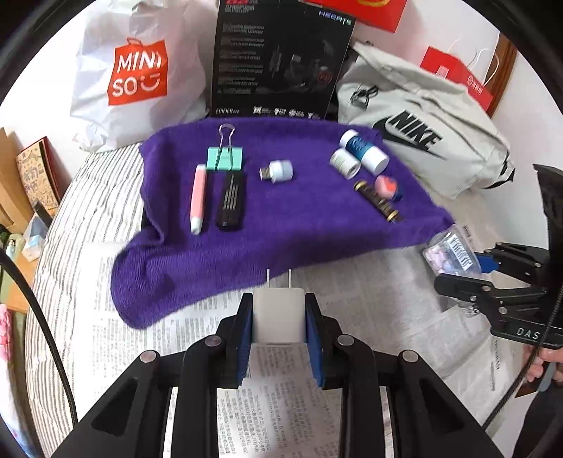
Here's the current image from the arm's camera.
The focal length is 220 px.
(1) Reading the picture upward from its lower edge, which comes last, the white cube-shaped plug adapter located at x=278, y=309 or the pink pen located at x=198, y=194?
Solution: the pink pen
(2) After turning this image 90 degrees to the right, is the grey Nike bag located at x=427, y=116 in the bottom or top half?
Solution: bottom
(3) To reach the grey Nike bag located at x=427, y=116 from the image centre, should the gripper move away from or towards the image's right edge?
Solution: towards
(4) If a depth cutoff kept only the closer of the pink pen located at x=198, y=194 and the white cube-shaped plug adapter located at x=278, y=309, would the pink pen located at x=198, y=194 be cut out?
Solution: yes
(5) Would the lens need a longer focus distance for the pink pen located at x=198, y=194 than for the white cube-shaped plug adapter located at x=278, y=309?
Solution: yes
